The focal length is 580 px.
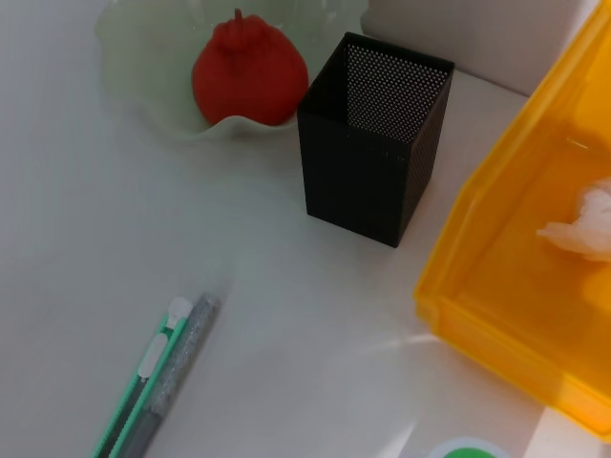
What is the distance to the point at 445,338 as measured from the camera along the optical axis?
1.115 ft

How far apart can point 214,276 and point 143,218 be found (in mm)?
76

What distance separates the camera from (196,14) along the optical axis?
514 mm

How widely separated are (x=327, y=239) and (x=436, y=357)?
4.33 inches

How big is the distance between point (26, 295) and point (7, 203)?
8.4 cm

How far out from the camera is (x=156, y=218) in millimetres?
428

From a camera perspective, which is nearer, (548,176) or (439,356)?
(439,356)

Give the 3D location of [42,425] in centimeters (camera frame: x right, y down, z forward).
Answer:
(-16.2, 11.7, 35.1)

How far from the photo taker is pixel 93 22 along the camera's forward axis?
55.0 centimetres

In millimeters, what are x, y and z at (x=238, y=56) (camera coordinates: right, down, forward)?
(-54, -128, 427)

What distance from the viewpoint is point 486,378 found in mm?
354

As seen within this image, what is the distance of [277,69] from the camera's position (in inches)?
16.96

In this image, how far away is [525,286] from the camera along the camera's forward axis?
0.38 metres

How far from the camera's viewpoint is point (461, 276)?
363 millimetres

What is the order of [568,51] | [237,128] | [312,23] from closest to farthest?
[568,51], [237,128], [312,23]

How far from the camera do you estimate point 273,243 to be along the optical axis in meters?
0.41

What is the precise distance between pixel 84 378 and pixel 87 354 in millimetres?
16

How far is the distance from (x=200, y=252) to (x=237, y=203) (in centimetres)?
4.8

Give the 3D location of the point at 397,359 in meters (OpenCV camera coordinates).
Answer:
(0.054, 0.081, 0.363)

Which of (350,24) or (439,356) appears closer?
(439,356)

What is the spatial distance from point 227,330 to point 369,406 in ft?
0.34

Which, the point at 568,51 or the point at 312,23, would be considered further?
the point at 312,23

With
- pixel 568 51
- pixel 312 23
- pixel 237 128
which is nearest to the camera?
pixel 568 51
